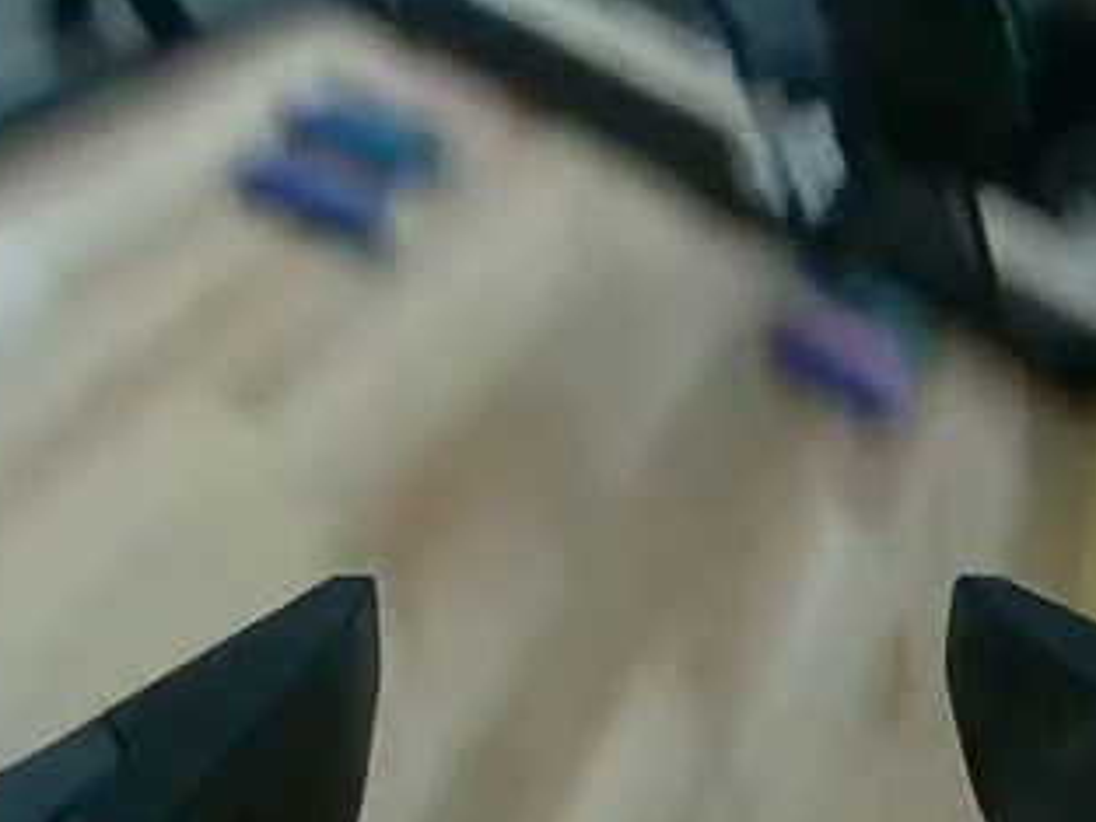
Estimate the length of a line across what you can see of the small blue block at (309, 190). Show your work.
Real span ~ 7.1 cm
Edge pixels: (251, 164), (385, 224)
Span in pixels = sqrt((385 - 251)**2 + (224 - 164)**2) = 147 px
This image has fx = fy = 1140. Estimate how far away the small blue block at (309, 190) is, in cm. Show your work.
Distance from the camera = focal length * real span / span in pixels = 1140 * 7.1 / 147 = 55.1 cm
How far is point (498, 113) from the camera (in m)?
0.681
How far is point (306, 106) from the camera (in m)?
0.606
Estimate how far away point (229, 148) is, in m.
0.571
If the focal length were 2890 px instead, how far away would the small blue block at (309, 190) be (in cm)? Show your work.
Distance from the camera = focal length * real span / span in pixels = 2890 * 7.1 / 147 = 139.6 cm
